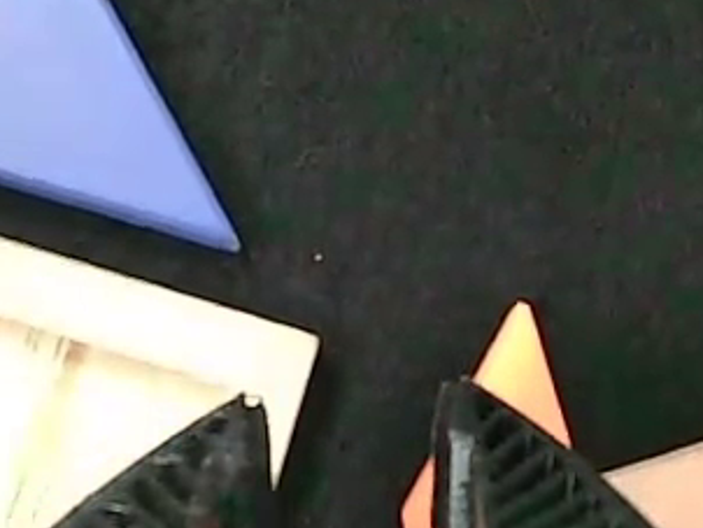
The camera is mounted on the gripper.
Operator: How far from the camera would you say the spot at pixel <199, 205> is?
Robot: About 0.150 m
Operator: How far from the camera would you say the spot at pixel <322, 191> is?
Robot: About 0.157 m
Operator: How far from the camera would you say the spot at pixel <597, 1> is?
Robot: About 0.164 m
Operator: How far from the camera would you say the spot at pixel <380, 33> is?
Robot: About 0.162 m
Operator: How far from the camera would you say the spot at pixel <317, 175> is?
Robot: About 0.158 m
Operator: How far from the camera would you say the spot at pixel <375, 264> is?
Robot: About 0.156 m
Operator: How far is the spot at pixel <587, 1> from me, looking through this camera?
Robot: About 0.164 m
